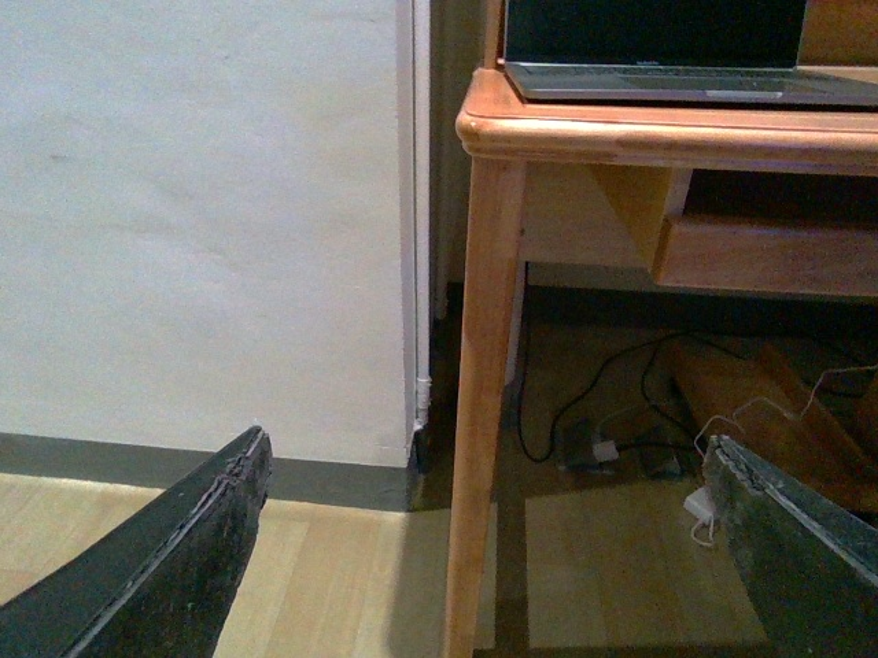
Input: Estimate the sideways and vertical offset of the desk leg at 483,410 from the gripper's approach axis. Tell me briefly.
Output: Shift 0.031 meters to the right and 0.227 meters down.
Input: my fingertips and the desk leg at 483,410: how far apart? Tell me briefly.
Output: 0.383 meters in a straight line.
